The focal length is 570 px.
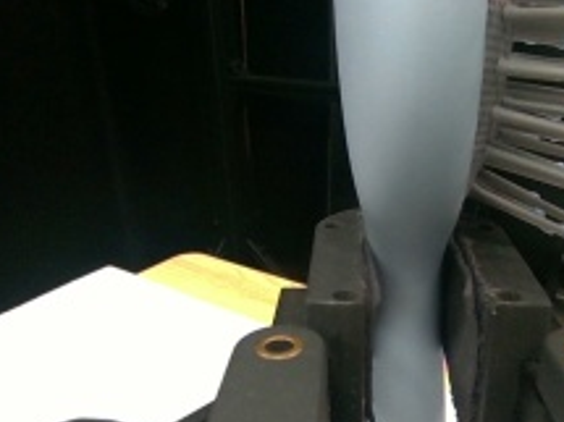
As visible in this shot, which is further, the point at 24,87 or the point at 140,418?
the point at 24,87

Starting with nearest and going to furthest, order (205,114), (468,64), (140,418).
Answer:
1. (468,64)
2. (140,418)
3. (205,114)

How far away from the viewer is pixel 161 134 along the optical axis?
1.420 metres

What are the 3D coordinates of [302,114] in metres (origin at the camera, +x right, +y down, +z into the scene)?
(0.057, -0.239, 1.434)

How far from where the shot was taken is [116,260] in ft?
4.607

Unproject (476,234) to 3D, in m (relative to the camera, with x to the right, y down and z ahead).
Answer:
(0.033, 0.004, 0.094)

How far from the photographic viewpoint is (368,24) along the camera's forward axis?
0.074 m

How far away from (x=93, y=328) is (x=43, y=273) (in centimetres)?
86.7

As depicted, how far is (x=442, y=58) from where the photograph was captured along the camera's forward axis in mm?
72

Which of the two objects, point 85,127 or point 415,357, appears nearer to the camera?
point 415,357

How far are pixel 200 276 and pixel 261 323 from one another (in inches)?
5.93

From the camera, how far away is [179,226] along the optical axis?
4.988ft

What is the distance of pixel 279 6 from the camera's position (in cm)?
139.5

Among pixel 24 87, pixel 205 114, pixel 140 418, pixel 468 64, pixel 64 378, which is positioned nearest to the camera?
pixel 468 64

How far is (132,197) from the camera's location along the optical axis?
1398mm

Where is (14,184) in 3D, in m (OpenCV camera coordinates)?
(-0.512, -0.049, 1.186)

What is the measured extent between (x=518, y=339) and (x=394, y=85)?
37 millimetres

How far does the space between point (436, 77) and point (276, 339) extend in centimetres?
4.0

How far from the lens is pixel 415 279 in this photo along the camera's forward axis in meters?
0.089

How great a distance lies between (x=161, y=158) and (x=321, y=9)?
0.528 metres

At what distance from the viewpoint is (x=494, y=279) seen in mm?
78
